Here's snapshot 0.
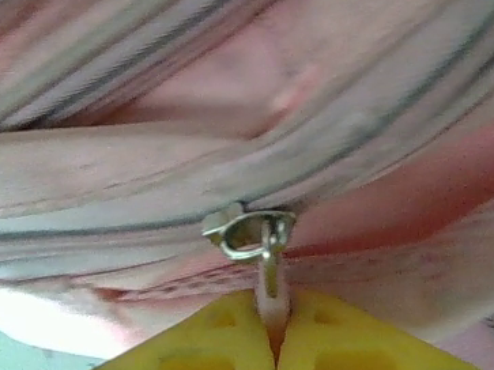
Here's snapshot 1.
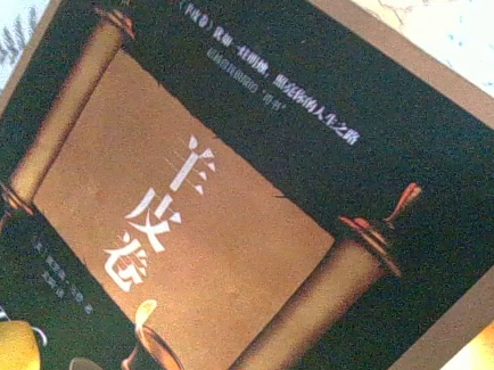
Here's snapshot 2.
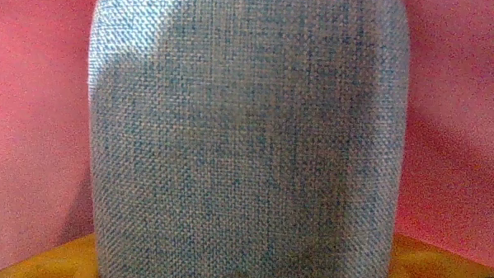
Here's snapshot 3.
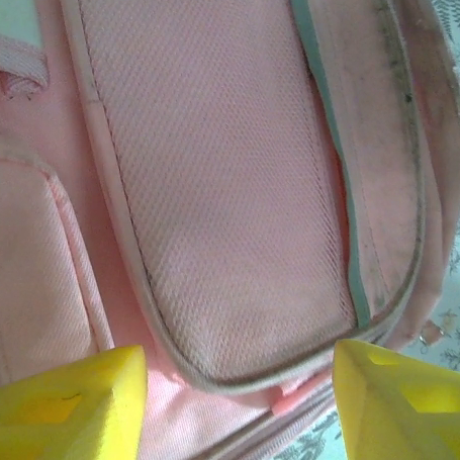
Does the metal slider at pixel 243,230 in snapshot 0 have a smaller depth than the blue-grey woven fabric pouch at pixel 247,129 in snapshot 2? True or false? False.
